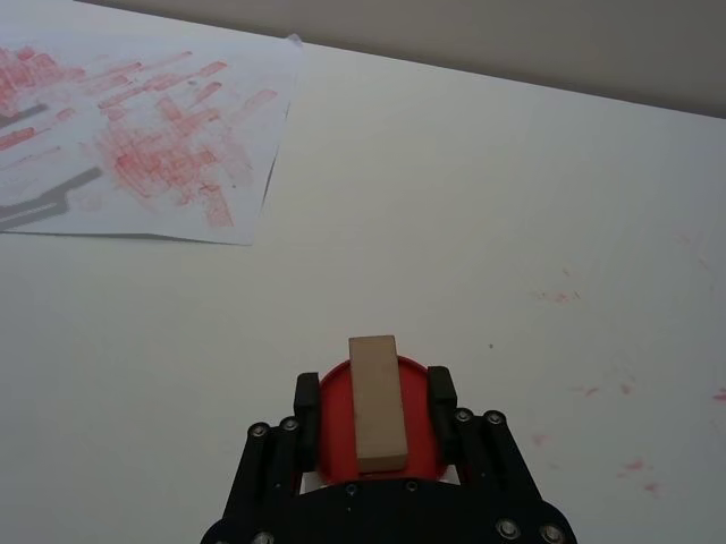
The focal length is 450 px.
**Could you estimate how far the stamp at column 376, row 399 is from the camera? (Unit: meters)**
0.155 m.

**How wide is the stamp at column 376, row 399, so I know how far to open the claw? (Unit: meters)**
0.016 m.

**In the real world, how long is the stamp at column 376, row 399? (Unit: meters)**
0.046 m.

